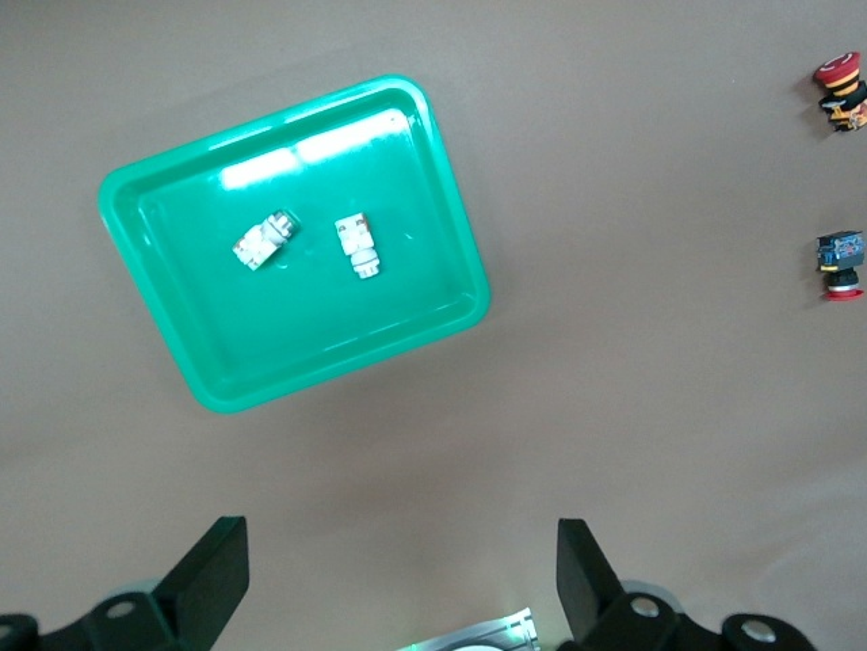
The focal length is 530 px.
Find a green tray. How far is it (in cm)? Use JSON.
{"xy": [272, 331], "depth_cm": 57.2}
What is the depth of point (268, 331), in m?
0.571
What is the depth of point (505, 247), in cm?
57.8
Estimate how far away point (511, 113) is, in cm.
54.4
